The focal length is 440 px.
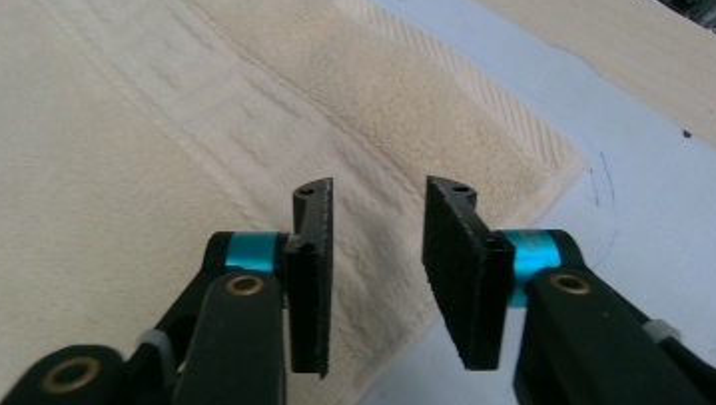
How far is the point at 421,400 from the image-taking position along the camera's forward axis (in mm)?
117

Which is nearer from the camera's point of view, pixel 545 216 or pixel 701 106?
pixel 545 216

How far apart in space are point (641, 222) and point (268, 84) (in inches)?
5.21

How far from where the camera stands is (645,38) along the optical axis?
190 millimetres

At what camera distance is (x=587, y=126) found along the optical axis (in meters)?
0.157

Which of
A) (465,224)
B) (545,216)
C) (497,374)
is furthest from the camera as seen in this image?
(545,216)

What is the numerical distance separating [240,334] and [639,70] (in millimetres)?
188

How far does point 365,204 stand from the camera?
138mm

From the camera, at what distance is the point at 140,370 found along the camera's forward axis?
0.193 feet

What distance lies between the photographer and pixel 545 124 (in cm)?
15.6

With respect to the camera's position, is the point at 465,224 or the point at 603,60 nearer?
the point at 465,224

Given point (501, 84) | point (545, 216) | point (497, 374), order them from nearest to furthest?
point (497, 374) < point (545, 216) < point (501, 84)

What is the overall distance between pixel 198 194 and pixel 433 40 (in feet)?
0.344

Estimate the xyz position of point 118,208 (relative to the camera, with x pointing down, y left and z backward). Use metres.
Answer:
(0.002, 0.075, -0.131)

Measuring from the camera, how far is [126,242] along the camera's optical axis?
127mm

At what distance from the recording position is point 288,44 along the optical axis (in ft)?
0.530

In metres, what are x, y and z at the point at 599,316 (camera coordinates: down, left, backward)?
(0.016, -0.034, -0.063)

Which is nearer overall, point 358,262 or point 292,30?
point 358,262

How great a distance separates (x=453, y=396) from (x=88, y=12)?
0.188 meters

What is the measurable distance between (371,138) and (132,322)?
0.303 feet

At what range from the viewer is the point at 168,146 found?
0.141 metres

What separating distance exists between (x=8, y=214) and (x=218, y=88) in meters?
0.077

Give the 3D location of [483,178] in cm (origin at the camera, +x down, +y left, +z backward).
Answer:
(-0.8, -4.1, -14.5)
